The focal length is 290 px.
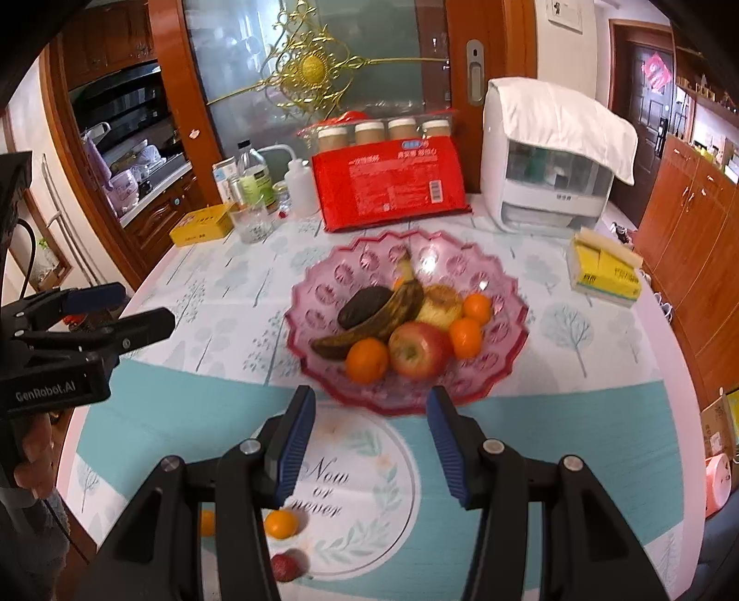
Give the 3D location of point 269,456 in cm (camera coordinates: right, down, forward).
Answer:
(-3.0, 4.1, 7.2)

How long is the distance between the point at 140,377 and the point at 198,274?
0.254 metres

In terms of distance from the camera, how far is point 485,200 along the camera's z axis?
1.699ft

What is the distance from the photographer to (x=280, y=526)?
0.672 ft

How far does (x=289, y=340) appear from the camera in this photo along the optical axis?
0.291 m

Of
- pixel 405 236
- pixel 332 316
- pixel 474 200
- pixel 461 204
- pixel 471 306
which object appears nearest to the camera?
pixel 471 306

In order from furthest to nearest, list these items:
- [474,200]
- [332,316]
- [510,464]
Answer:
[474,200] → [332,316] → [510,464]

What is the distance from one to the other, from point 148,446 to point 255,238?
454mm

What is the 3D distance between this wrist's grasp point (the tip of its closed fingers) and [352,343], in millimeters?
170

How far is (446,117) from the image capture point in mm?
438

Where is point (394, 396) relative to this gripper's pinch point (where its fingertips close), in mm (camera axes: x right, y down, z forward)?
(22, 38, 130)

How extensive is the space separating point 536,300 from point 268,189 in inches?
24.08

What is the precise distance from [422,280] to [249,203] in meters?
0.475

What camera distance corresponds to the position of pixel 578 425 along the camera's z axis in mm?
251

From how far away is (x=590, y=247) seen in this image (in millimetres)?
359

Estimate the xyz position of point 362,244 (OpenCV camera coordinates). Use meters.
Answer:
(-0.011, -0.107, 0.400)

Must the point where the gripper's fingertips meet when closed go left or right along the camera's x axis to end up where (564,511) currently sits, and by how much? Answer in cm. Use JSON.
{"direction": "right", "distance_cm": 4.9}

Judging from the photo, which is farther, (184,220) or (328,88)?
(184,220)

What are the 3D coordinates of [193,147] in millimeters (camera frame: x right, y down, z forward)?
(-499, -481, 572)

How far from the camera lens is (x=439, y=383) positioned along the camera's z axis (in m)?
0.284

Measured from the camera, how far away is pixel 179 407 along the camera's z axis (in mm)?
324

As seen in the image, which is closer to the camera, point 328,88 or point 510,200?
point 510,200

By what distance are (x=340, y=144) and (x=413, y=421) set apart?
1.524 ft

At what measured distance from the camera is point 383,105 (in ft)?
1.681

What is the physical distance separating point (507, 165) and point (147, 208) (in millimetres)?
1638

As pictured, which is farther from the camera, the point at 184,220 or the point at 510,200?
the point at 184,220

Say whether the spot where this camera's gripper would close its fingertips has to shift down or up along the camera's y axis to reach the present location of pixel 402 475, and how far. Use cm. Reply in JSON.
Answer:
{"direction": "down", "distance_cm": 12.4}
